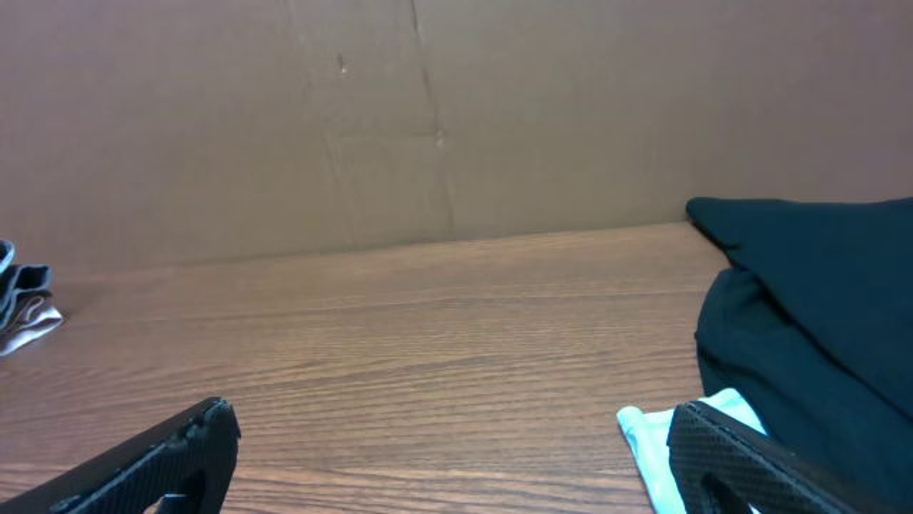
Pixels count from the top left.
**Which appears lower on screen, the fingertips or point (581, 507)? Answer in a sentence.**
Point (581, 507) is lower in the picture.

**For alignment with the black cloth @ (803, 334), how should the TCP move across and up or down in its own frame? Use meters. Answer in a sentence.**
Go 0.270 m right and 0.132 m down.

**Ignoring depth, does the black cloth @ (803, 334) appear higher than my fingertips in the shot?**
Yes.

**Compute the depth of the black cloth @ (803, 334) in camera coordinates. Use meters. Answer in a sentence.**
That's 0.354 m.

